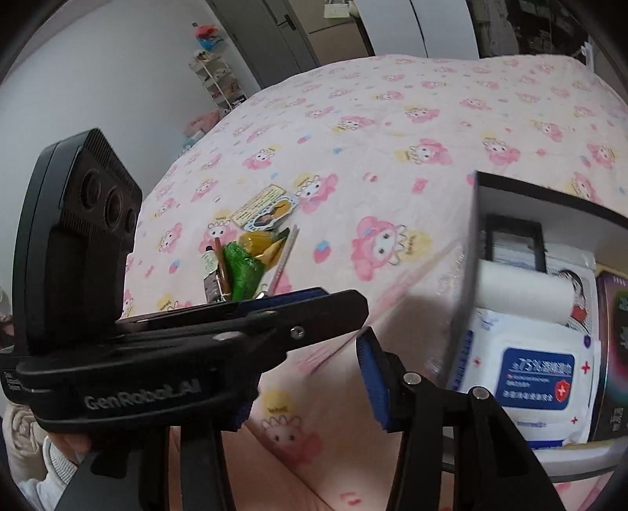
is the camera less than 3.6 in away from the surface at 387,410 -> yes
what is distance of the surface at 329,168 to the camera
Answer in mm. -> 400 mm
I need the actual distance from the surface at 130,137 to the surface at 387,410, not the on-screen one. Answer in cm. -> 234.7 cm
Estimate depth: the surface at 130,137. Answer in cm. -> 139.3 cm
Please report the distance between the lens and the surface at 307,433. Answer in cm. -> 21.0 cm
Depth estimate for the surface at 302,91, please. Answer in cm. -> 75.2 cm
